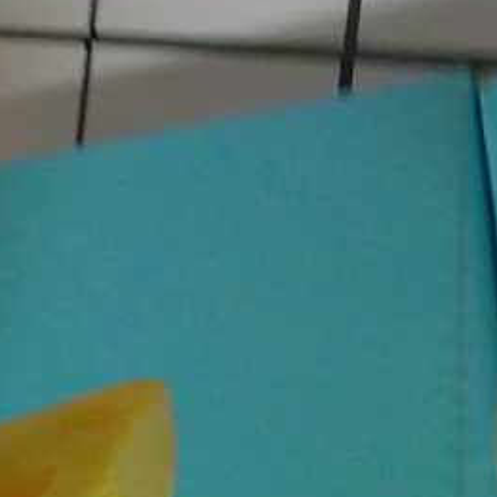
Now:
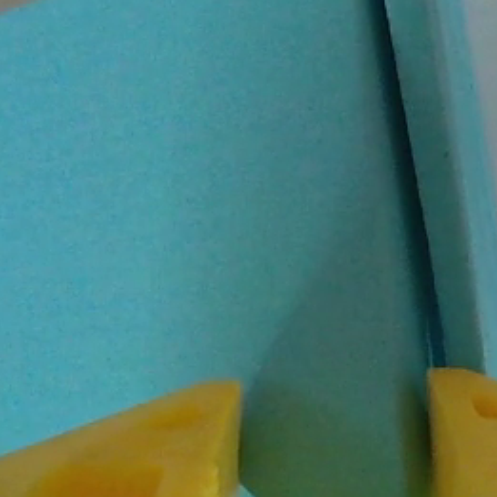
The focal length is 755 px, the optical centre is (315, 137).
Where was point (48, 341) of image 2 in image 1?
[183, 376]
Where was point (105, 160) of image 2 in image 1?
[226, 246]
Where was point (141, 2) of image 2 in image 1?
[253, 132]
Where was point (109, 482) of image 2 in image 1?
on the gripper
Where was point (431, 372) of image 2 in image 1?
on the gripper
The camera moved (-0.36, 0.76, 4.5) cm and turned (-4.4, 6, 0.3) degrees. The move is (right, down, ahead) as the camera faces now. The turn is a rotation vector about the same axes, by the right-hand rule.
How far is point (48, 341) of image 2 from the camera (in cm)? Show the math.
In image 1: (183, 376)
Lens distortion: small
Corrected for the turn = (183, 376) rotated by (4.4, -6, -0.3) degrees = (105, 319)
Disparity in x = 105 - 48 = 57 px
Pixels from centre = 105 - 315 = -210 px
Depth = (focal length × move right - pixels from centre × move ahead) / disparity = (755 × (-0.36) - (-210) × 4.5) / 57 = (-271.8 - (-945)) / 57 = 673.2 / 57 = 11.8 cm
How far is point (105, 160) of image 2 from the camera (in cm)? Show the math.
In image 1: (226, 246)
Lens distortion: small
Corrected for the turn = (226, 246) rotated by (4.4, -6, -0.3) degrees = (146, 189)
Disparity in x = 146 - 105 = 41 px
Pixels from centre = 146 - 315 = -169 px
Depth = (focal length × move right - pixels from centre × move ahead) / disparity = (755 × (-0.36) - (-169) × 4.5) / 41 = (-271.8 - (-760.5)) / 41 = 488.7 / 41 = 11.9 cm
